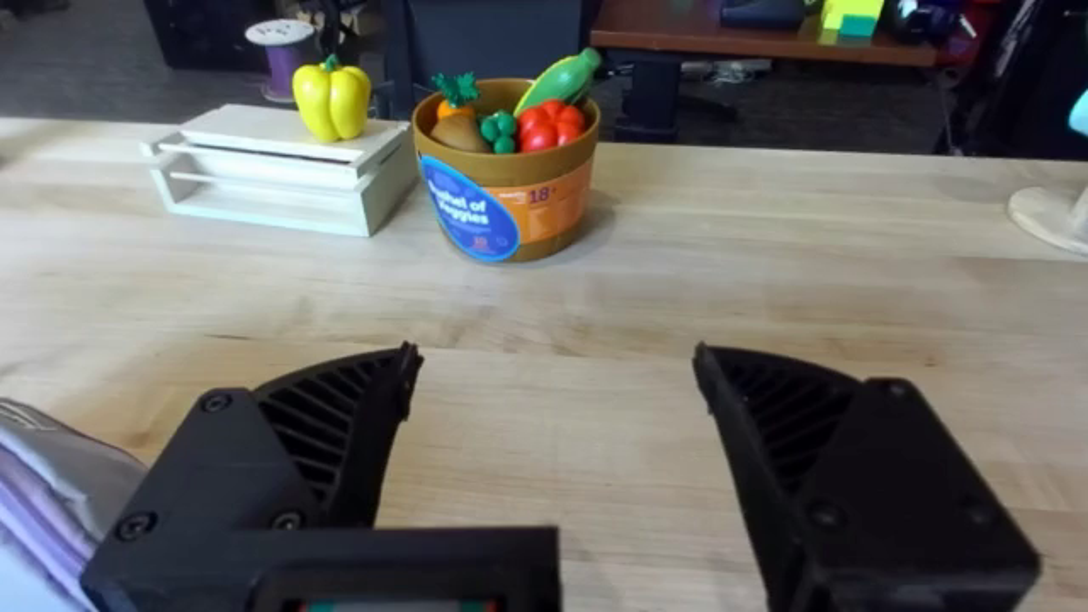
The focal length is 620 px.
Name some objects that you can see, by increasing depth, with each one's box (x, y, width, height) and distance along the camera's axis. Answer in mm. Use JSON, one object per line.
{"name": "brown wooden desk", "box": [0, 119, 1088, 493], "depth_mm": 376}
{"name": "green toy broccoli", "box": [479, 110, 38, 45], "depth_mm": 426}
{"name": "brown toy potato", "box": [430, 114, 61, 39], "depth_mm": 428}
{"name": "brown bucket", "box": [411, 78, 189, 184], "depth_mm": 429}
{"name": "red toy tomato", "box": [518, 100, 67, 51], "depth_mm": 432}
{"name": "orange toy carrot", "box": [432, 73, 47, 48], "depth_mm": 456}
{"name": "yellow toy bell pepper", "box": [292, 54, 79, 89], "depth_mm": 485}
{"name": "white wooden crate", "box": [143, 105, 273, 131], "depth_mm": 518}
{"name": "black office chair", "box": [376, 0, 226, 119], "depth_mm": 1307}
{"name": "brown wooden desk", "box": [590, 0, 347, 141], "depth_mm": 1365}
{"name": "purple spool", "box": [245, 19, 71, 85], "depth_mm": 2456}

